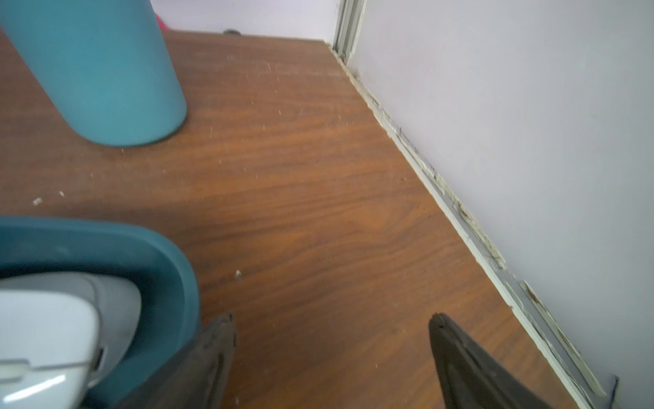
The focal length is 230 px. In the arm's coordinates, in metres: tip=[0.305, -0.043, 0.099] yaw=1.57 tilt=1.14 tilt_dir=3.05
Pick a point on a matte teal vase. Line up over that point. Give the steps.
Matte teal vase: pixel (89, 46)
Going straight down, the gripper lands at: (303, 356)
Offset right in the picture ≈ -0.170 m
Offset up in the picture ≈ 0.150 m
Picture right, in the arm's axes = (cos(yaw), sin(yaw)) = (cos(1.57), sin(1.57)) = (0.001, 1.000)
Picture up, in the arm's axes = (-sin(yaw), cos(yaw)) = (-1.000, 0.001)
Move = offset right * picture right + offset up * picture up = -0.170 * (0.001, 1.000) + 0.150 * (-1.000, 0.001) = (-0.150, -0.170) m
Target = tip + move = (0.305, -0.043) + (-0.150, -0.170) = (0.155, -0.213) m
Length of the move = sqrt((-0.150)^2 + (-0.170)^2) = 0.227 m
Lined up to begin with (within 0.02 m)? 0.227 >= 0.02, so no
